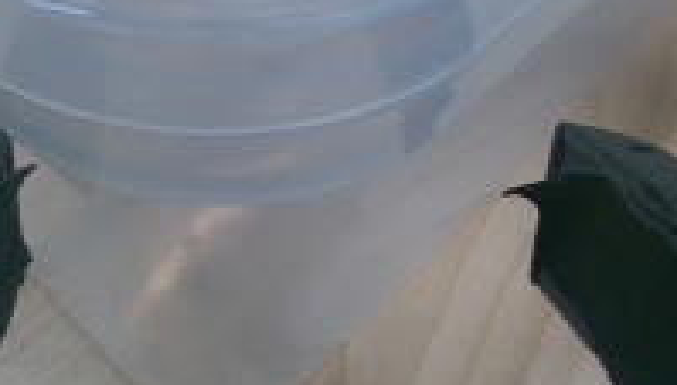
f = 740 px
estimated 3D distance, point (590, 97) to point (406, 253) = 8cm
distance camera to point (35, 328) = 15cm
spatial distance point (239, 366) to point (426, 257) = 5cm
